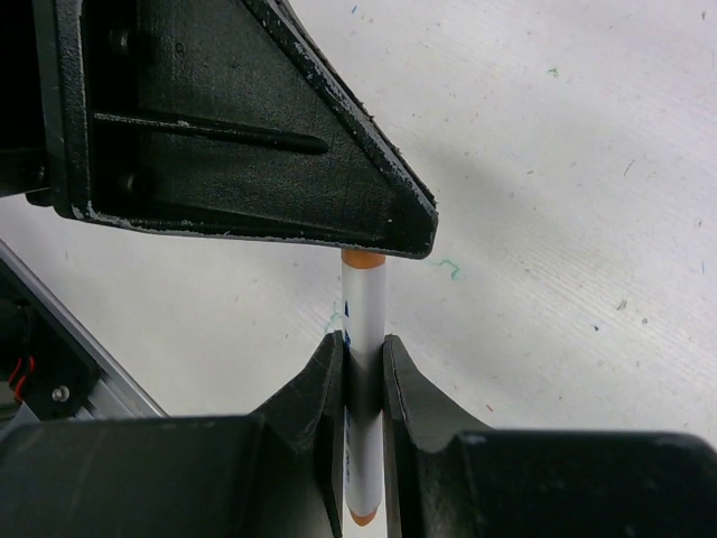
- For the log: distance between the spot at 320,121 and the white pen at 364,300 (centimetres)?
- 5.1 centimetres
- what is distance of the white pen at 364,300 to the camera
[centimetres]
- 12.7 centimetres
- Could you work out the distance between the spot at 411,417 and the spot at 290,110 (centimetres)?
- 7.1 centimetres
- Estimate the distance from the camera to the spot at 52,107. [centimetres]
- 8.7 centimetres
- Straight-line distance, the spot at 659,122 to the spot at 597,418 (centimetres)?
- 18.6 centimetres
